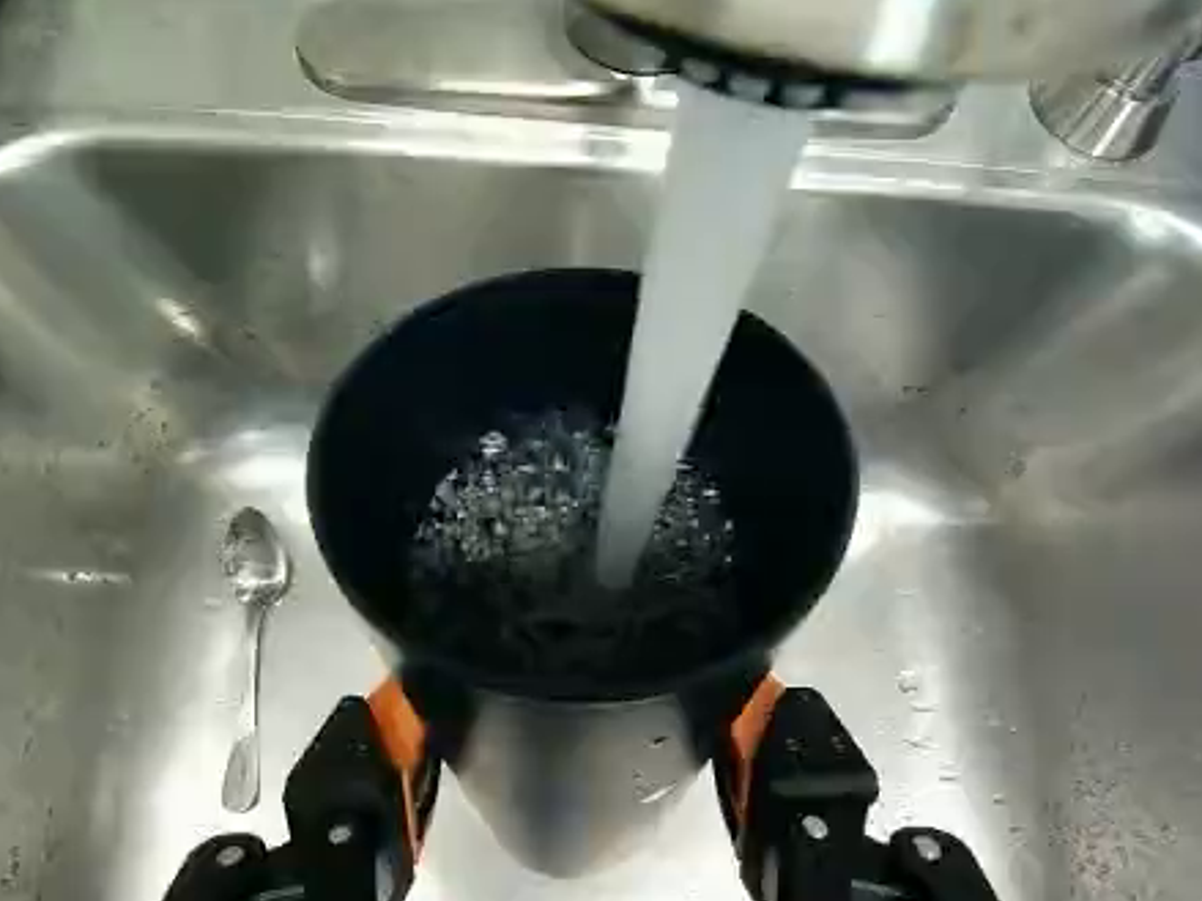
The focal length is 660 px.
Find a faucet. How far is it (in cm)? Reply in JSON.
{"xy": [1107, 113], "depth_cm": 25.2}
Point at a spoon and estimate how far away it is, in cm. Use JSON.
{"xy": [256, 560], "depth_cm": 39.1}
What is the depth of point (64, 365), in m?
0.28
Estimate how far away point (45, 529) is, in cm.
29.9
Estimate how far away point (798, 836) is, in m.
0.12
